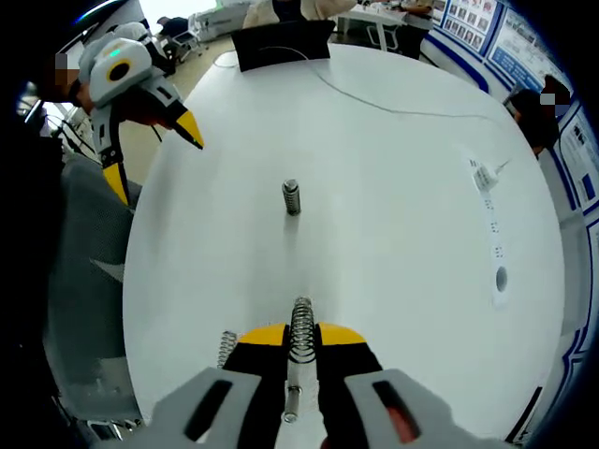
Prompt: Find the depth of the surface at (x=248, y=134). [cm] Tell me briefly.
Response: 26.6 centimetres from the camera.

Prompt: Give me the depth of the surface at (x=261, y=282). [cm] Tell me briefly.
Response: Roughly 20.3 centimetres.

Prompt: which of the surface at (x=410, y=198) and the surface at (x=344, y=131) does the camera see from farther away
Tell me briefly.
Response: The surface at (x=344, y=131).

Prompt: In this photo, does the surface at (x=394, y=339) lie less than 8 centimetres from the point the shot was taken from? Reply YES or NO.
Response: NO

Prompt: Which one is more distant from the lens: the surface at (x=211, y=112) or the surface at (x=377, y=347)? Tell me briefly.
Response: the surface at (x=211, y=112)

